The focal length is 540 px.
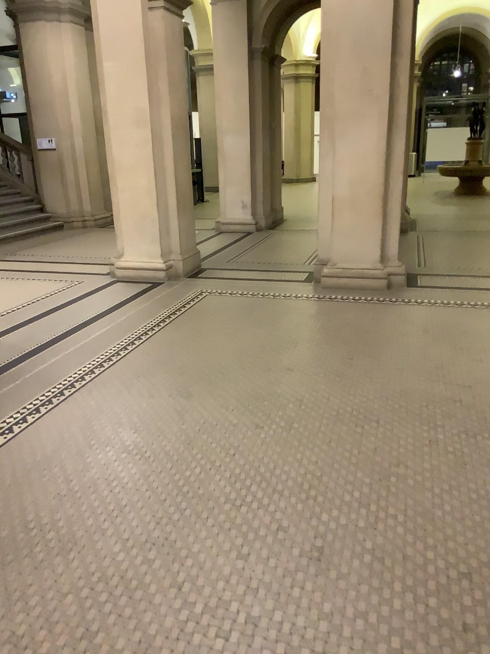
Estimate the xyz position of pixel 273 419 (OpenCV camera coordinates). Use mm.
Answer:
(172, 584, 3189)

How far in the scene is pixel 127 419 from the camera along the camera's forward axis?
324cm

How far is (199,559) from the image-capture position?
6.95 feet

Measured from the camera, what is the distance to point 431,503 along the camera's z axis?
240 cm

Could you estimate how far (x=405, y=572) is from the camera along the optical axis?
2.03 m

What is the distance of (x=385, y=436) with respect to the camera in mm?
2957

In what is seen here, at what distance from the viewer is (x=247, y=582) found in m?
2.00

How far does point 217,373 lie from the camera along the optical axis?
3857mm

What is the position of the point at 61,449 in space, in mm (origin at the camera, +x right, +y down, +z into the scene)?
(-991, 703, 2934)

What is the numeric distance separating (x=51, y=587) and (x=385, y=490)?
4.83ft

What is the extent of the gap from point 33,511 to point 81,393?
1.23 m

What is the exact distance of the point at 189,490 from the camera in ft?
8.37

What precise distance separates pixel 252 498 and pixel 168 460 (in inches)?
21.5

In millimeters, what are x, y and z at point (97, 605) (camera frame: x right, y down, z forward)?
(-520, 1010, 1915)

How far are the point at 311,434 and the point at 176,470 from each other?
78 centimetres

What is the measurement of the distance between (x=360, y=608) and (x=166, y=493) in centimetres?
103

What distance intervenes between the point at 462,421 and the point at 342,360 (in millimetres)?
1094

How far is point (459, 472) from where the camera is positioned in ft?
8.57
